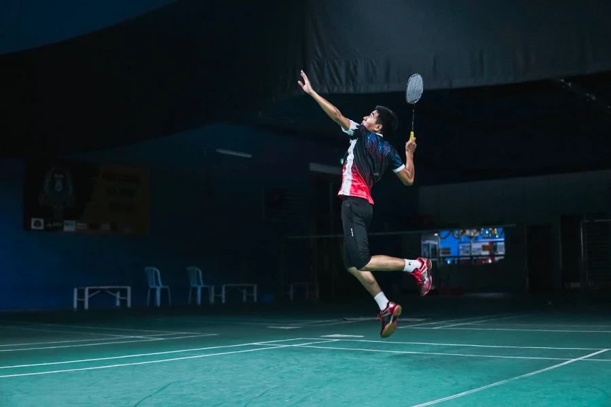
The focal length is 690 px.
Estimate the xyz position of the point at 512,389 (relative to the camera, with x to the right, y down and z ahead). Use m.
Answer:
(1.05, 0.95, 3.50)

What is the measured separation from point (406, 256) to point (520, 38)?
15.2 metres

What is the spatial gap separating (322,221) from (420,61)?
38.8ft

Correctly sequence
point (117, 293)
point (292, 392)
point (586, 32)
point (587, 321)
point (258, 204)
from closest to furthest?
point (292, 392) → point (586, 32) → point (587, 321) → point (117, 293) → point (258, 204)

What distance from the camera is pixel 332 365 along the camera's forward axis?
4.53 m

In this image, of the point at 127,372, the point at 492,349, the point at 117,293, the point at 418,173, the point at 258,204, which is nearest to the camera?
the point at 127,372

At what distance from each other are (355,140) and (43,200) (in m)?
9.17

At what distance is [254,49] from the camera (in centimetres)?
799

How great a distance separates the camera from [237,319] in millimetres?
9703

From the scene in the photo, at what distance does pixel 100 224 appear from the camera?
44.1ft

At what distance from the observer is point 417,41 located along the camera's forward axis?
7055 mm

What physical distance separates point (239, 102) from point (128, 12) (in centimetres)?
166

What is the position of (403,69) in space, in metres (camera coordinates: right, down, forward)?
(1.01, -1.37, 7.06)

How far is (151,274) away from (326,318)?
5.64m

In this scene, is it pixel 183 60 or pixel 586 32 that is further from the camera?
pixel 183 60

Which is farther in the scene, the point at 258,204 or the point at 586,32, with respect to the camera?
the point at 258,204

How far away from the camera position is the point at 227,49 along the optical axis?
830 cm

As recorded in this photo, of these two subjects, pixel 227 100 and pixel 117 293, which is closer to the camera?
pixel 227 100

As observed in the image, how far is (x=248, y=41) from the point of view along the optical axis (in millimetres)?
8031

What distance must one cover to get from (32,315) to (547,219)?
14562mm

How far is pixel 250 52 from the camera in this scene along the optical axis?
807 cm

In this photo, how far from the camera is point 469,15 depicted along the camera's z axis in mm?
6875

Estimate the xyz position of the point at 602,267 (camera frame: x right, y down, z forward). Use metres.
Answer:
(8.04, 1.74, 18.66)
